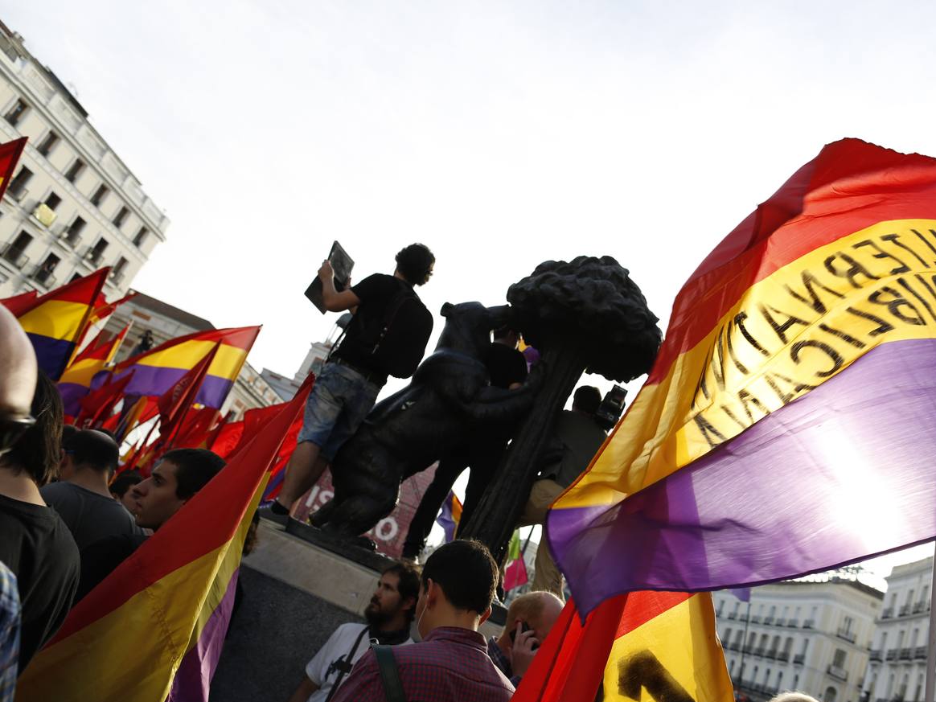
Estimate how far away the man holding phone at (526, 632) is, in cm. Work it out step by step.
Edge pixels: (548, 591), (501, 671)
Physical size parallel to the image plane ~ 29.9 cm
Apparent size = sqrt((548 - 501)**2 + (671 - 591)**2) = 93 px
Focal length ~ 880 px
Distance = focal length * physical size / apparent size = 880 * 29.9 / 93 = 282.9 cm
